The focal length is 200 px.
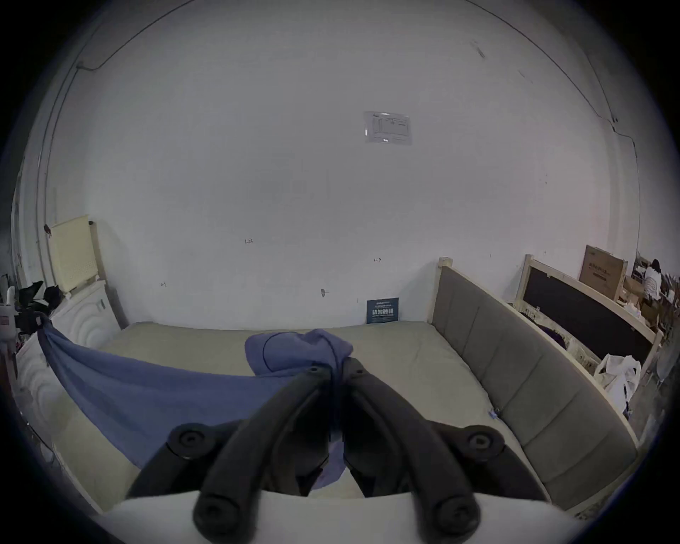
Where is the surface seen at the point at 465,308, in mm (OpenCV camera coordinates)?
(506, 145, 706)

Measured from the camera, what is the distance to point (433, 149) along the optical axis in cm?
79.4

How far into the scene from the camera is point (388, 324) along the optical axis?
1.019 metres

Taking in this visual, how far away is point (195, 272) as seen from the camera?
899mm

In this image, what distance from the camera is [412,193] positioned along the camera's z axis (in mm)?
865

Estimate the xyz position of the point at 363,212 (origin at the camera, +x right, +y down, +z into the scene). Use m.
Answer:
(0.105, -0.273, 0.884)

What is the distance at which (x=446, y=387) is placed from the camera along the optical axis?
0.570 m

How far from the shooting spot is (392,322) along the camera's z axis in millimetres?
1038

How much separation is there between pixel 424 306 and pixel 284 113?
3.978 feet

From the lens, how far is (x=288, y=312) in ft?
3.309

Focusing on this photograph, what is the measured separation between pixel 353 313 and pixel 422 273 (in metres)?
0.420

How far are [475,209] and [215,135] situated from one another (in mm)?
1381

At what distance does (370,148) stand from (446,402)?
104.3 cm

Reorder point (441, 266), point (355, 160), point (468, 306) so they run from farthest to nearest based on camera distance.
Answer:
point (441, 266) > point (355, 160) > point (468, 306)

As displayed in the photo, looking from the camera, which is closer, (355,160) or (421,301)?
(355,160)

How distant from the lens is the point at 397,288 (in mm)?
1016

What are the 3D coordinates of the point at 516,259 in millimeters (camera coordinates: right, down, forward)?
(1188, -88, 1019)

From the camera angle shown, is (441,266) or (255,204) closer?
(255,204)

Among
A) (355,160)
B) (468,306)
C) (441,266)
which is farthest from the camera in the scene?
(441,266)

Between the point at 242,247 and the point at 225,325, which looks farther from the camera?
the point at 225,325

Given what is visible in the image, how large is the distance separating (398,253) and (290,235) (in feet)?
1.712

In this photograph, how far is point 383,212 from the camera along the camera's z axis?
2.917 ft

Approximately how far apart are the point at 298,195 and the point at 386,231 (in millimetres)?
441
